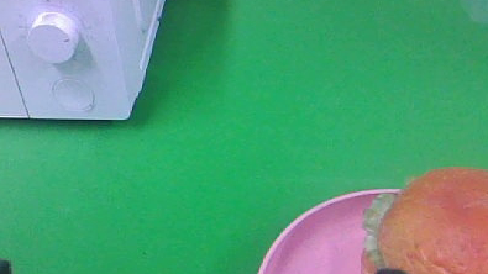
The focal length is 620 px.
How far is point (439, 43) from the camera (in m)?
0.622
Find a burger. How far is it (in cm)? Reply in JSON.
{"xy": [470, 231], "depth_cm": 33.6}
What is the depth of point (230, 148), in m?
0.535
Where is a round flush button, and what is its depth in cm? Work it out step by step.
Position in the image: (74, 94)
Edge pixels: (54, 95), (94, 95)
Size in pixels = 94 − 54 = 40 px
Physical size ≈ 3.4 cm
Distance = focal length × physical size / size in pixels = 620 × 3.4 / 40 = 52.7 cm
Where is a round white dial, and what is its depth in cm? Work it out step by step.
Position in the image: (52, 38)
Edge pixels: (31, 26), (75, 48)
Size in pixels = √((75 − 31)² + (48 − 26)²) = 49 px
Physical size ≈ 3.5 cm
Distance = focal length × physical size / size in pixels = 620 × 3.5 / 49 = 44.3 cm
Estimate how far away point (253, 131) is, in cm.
54.9
